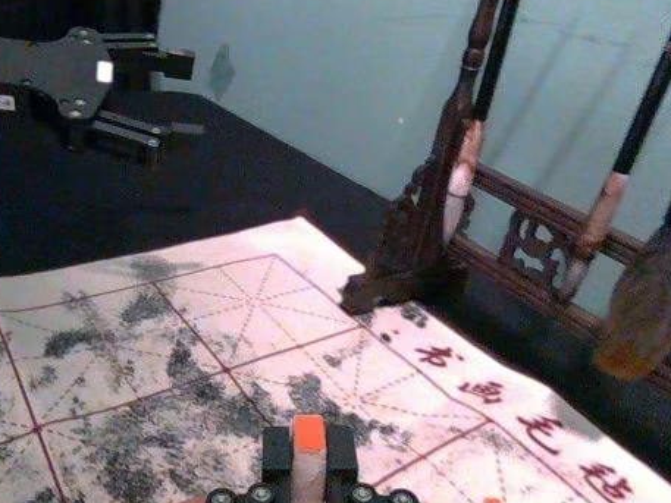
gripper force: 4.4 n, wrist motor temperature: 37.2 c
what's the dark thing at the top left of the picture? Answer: it's a black robot gripper with two fingers.
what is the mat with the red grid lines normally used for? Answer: practising brush calligraphy
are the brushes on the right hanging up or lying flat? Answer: hanging up, bristles down
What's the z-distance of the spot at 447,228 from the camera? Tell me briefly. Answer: It's about 352 mm away.
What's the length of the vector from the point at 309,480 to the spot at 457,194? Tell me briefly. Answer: Roughly 227 mm.
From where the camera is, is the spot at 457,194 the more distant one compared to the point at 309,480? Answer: Yes
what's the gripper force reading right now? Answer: 4.4 n
